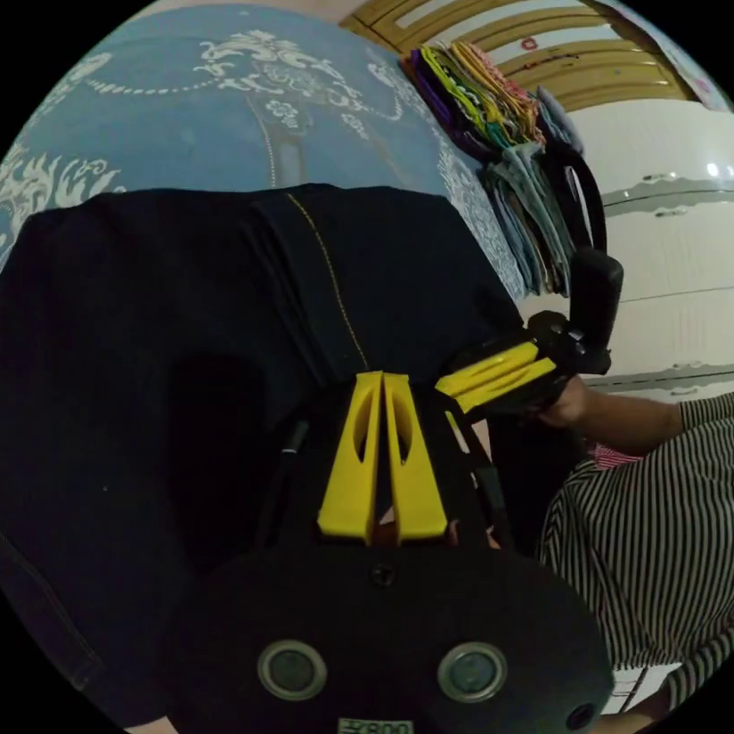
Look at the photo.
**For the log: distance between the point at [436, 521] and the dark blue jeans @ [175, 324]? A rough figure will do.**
13 centimetres

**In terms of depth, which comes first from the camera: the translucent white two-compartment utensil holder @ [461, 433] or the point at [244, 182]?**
I can't find the translucent white two-compartment utensil holder in this picture.

